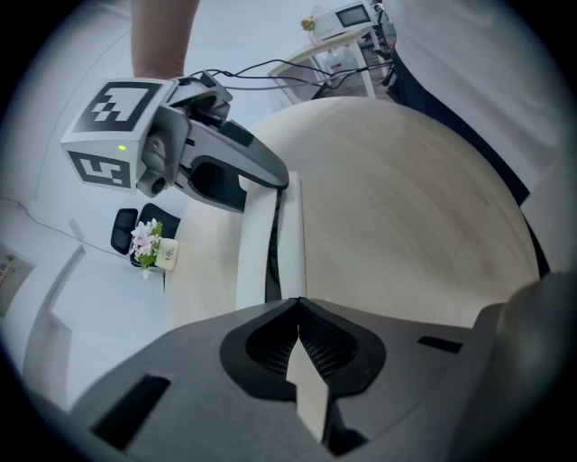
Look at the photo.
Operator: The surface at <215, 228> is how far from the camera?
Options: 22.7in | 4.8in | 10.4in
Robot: 10.4in
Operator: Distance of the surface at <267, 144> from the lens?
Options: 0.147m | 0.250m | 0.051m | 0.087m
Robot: 0.250m
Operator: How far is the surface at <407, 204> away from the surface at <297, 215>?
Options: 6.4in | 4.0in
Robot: 4.0in
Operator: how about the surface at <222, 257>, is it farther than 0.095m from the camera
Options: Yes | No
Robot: Yes
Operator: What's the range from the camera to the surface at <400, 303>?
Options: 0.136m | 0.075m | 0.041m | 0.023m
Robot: 0.075m
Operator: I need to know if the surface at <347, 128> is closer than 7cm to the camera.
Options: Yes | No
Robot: No
